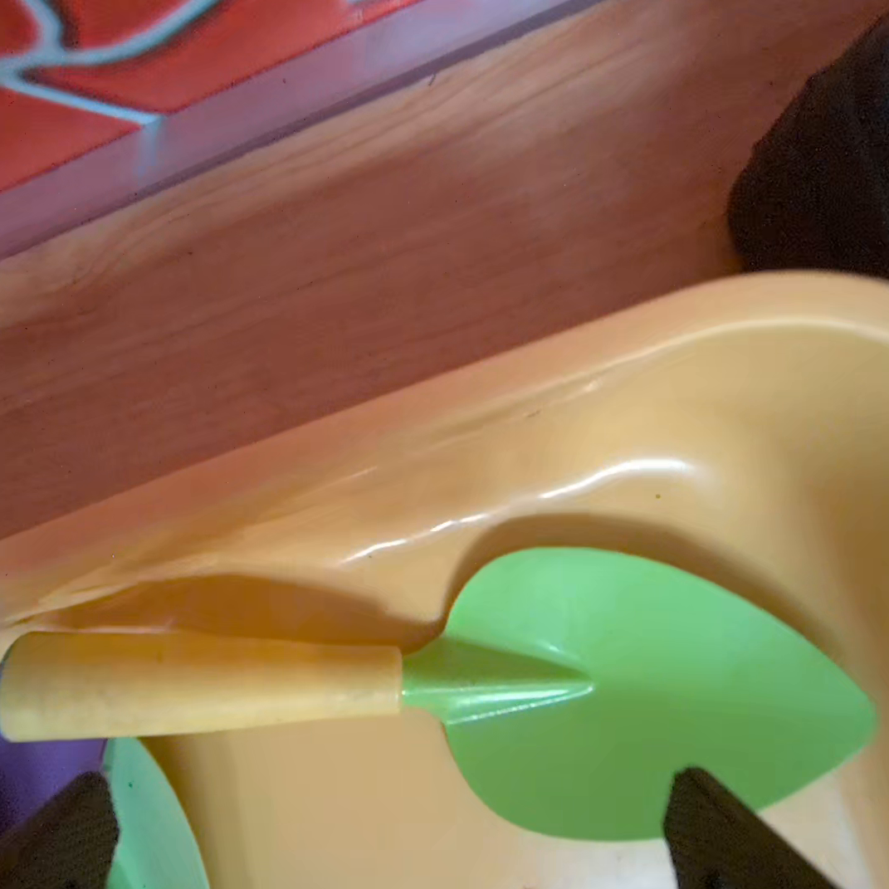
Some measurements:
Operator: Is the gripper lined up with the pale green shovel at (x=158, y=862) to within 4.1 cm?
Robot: No
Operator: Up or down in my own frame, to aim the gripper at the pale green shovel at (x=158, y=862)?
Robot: Down
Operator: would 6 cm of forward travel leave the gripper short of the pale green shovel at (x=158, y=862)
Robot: No
